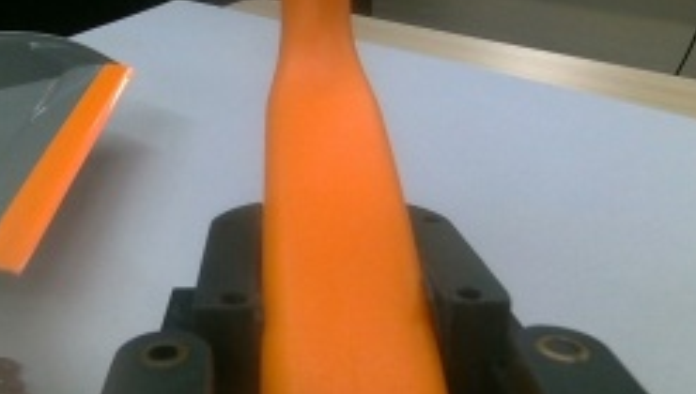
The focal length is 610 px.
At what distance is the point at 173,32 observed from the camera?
0.527m

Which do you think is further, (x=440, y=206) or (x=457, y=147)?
(x=457, y=147)

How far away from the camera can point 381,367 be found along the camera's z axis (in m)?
0.073

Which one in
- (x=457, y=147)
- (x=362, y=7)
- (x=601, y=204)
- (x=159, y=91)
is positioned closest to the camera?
(x=601, y=204)

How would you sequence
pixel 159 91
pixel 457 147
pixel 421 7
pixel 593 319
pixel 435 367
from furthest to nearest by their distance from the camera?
pixel 421 7 → pixel 159 91 → pixel 457 147 → pixel 593 319 → pixel 435 367

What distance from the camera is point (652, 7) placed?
1335 millimetres

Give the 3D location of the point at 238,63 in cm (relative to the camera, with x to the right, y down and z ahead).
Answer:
(-8.3, -10.0, 45.5)

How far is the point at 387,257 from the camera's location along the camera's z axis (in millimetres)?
85

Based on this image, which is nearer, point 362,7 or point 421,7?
point 362,7

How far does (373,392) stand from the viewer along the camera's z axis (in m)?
0.070

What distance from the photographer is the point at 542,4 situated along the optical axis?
1459 millimetres

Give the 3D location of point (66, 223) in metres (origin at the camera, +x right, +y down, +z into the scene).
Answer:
(-0.138, 0.013, 0.284)

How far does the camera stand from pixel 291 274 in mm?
82

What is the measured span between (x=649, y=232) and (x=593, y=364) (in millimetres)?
217

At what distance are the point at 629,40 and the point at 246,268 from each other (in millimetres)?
1470

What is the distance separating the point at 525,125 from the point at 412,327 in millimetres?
289

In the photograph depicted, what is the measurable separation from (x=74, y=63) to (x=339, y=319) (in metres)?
0.315

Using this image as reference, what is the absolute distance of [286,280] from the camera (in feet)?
0.269

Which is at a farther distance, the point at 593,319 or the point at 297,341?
the point at 593,319

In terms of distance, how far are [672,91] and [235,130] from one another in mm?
278

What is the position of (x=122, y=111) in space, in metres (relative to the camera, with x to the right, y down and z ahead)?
(-0.150, -0.057, 0.392)

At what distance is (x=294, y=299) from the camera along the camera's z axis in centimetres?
7.9

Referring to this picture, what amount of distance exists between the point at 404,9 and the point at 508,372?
1673 mm
